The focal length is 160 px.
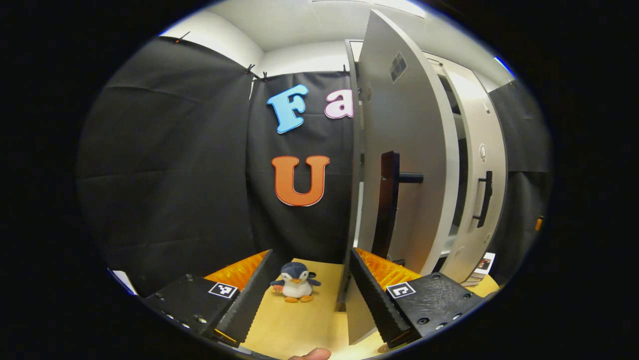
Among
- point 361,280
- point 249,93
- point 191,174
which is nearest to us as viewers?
point 361,280

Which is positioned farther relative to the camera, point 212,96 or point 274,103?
point 274,103

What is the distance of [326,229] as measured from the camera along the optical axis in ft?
2.882

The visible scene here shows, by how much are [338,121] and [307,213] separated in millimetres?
603

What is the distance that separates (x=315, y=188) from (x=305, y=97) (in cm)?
61.4

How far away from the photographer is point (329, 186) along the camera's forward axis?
85.6 centimetres

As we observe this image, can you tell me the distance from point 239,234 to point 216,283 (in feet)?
2.516

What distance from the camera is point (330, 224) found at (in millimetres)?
873

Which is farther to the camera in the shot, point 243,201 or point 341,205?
point 341,205

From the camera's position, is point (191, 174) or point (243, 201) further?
point (243, 201)

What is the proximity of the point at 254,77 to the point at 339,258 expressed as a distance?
145.7cm

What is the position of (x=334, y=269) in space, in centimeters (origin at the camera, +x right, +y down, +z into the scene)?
(8.9, 50.9, 70.8)

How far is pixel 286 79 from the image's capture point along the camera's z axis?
0.819 meters

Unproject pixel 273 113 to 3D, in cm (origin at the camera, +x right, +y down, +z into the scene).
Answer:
(-26.1, -46.8, 85.0)

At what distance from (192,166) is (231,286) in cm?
65.7

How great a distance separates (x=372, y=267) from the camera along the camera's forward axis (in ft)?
0.344

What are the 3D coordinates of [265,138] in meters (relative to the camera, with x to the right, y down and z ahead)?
(-0.296, -0.283, 0.842)

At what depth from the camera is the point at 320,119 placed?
32.74 inches

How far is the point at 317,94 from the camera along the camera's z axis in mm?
815

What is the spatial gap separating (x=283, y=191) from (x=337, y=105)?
0.626m

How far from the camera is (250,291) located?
0.236ft

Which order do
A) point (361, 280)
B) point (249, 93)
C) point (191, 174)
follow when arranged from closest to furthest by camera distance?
point (361, 280) → point (191, 174) → point (249, 93)

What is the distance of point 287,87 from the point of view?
2.714 feet
